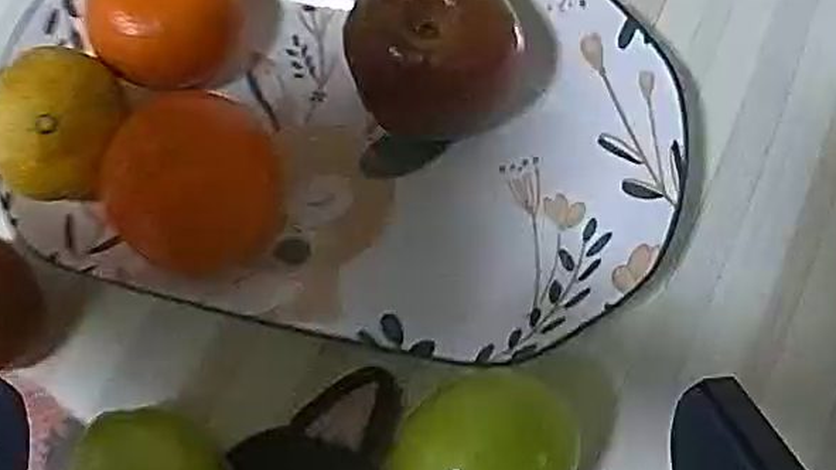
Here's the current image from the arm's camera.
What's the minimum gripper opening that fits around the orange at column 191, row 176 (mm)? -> 62
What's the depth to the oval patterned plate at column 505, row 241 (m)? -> 0.308
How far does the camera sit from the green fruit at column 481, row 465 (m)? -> 0.238
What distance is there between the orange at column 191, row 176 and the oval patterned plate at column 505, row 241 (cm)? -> 11.2
